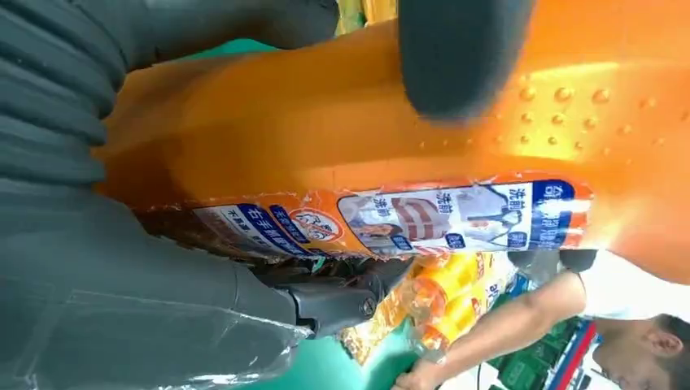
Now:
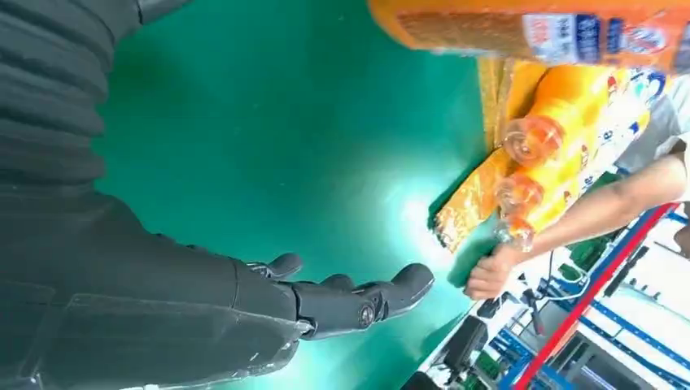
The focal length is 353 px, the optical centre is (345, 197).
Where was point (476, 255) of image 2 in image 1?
[394, 372]
